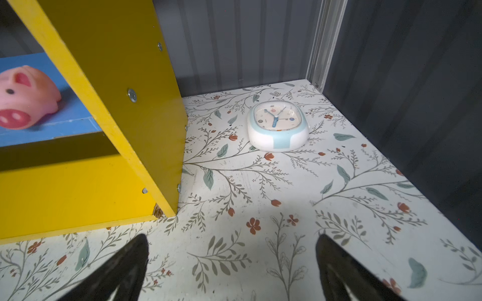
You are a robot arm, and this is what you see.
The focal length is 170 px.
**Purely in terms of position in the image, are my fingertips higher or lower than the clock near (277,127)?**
Lower.

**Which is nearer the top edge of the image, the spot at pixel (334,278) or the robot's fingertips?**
The robot's fingertips.

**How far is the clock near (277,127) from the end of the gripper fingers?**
Approximately 20.4 cm.

